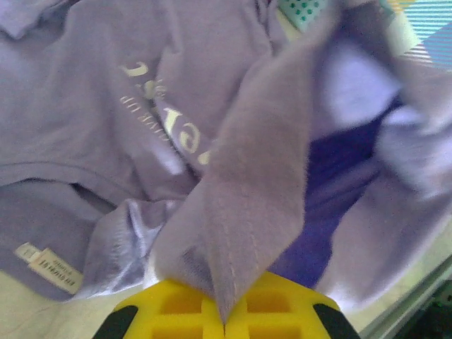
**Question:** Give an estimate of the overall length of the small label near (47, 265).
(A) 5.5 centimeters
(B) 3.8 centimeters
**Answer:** (B)

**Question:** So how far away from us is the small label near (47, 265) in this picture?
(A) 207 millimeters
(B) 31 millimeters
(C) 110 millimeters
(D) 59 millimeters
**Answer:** (A)

